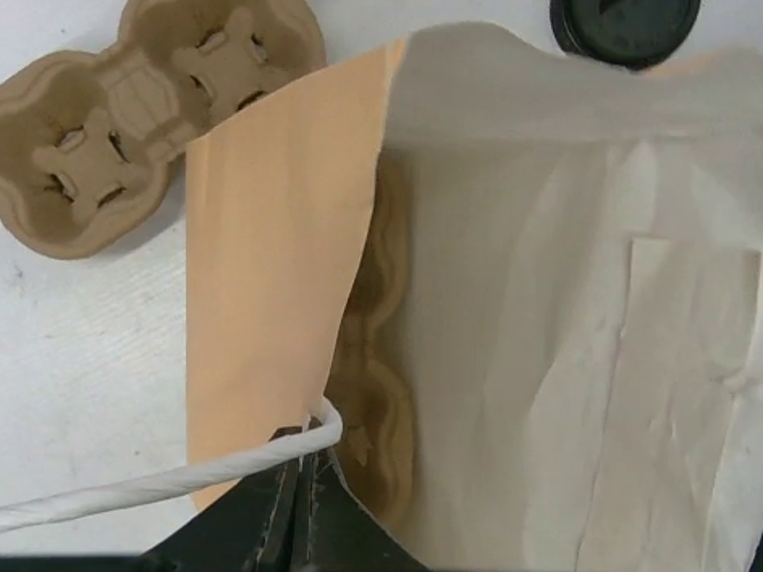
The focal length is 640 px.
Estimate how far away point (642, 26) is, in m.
0.389
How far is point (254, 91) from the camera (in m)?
0.393
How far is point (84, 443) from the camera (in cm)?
44.6
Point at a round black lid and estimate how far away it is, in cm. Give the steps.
Pixel: (626, 18)
Opposite edges: (552, 25), (692, 25)
Size in pixels = 692 - 552 = 140 px
Real size ≈ 8.5 cm
Depth = focal length × real size / size in pixels = 640 × 8.5 / 140 = 38.9 cm
